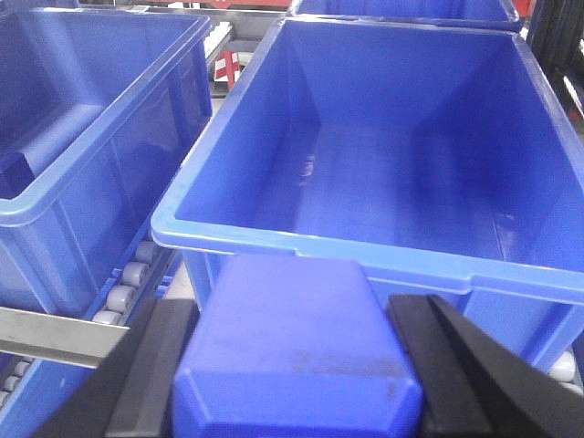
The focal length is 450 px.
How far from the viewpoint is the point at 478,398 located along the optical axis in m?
0.077

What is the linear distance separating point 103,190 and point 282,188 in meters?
0.242

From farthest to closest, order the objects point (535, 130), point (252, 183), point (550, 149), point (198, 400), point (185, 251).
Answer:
point (252, 183), point (535, 130), point (550, 149), point (185, 251), point (198, 400)

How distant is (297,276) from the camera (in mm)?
105

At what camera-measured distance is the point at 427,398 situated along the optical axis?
7.5cm

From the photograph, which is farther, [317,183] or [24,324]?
[317,183]

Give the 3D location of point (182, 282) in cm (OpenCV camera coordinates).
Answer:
(-12.0, 8.5, 49.0)

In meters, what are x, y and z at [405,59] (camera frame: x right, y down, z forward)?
(0.169, -0.217, 0.684)

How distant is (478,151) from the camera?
68.9 centimetres

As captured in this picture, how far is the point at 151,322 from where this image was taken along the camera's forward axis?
0.312ft

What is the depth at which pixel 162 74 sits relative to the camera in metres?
0.570

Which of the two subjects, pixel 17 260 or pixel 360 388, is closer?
pixel 360 388

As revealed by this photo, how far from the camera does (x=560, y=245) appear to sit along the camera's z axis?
403mm

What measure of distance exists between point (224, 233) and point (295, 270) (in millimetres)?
230

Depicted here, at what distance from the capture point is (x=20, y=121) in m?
0.759

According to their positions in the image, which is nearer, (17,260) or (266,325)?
(266,325)

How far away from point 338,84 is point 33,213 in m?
0.494

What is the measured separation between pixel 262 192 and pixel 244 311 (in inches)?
20.99

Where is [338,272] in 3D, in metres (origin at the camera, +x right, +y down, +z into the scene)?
(0.011, 0.016, 0.107)

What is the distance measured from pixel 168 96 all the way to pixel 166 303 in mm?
552

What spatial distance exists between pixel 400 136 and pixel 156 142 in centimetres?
38.4

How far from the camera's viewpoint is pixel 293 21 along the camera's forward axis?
0.678 meters

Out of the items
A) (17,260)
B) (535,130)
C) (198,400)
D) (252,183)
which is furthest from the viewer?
(252,183)
